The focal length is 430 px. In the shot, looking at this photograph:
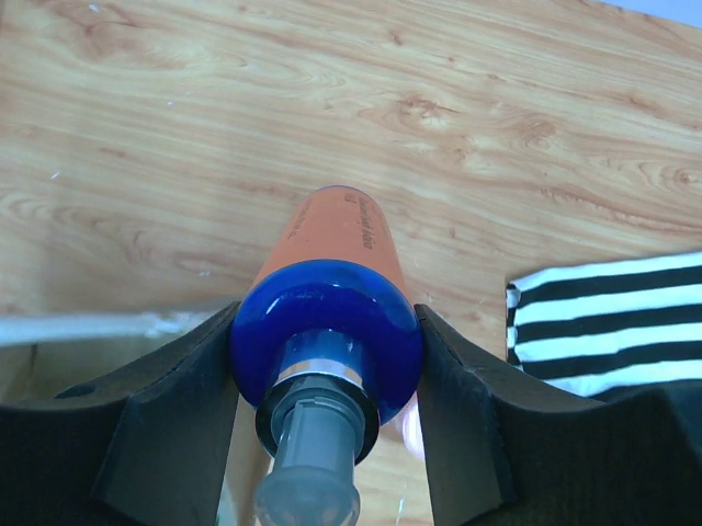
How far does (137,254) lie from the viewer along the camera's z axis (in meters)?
0.395

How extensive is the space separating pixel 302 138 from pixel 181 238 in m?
0.147

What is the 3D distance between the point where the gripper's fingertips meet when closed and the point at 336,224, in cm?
3.4

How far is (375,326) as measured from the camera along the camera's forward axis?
0.114m

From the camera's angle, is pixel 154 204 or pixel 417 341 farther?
pixel 154 204

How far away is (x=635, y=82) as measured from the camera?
16.59 inches

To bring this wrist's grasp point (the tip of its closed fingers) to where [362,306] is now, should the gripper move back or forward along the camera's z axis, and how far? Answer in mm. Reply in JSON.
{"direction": "back", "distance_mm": 39}

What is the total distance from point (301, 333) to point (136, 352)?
13.46 inches

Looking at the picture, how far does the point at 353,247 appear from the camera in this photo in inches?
5.17

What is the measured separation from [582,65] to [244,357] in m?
0.466

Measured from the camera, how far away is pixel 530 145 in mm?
415

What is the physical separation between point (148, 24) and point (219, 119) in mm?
113

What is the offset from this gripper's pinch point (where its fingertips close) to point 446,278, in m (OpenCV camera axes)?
(0.101, -0.002, 0.260)

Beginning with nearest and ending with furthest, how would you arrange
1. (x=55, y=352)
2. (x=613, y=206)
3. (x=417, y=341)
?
(x=417, y=341) < (x=55, y=352) < (x=613, y=206)

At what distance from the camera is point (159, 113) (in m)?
0.398

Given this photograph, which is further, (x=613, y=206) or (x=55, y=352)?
(x=613, y=206)

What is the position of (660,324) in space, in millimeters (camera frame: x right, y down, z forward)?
(302, 63, 407)

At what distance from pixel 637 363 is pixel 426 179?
26.9 cm

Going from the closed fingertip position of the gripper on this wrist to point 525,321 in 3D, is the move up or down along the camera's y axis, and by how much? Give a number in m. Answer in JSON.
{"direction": "down", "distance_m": 0.039}

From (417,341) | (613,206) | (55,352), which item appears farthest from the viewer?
(613,206)

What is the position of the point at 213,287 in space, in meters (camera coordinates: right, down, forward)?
(-0.125, 0.026, 0.398)

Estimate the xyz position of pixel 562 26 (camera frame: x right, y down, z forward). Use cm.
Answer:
(21.3, -23.2, 41.8)

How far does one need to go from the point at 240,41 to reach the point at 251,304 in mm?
372

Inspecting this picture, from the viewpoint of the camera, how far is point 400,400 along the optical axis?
69 millimetres

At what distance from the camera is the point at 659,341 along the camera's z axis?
16.01 inches

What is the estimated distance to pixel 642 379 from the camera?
404 millimetres
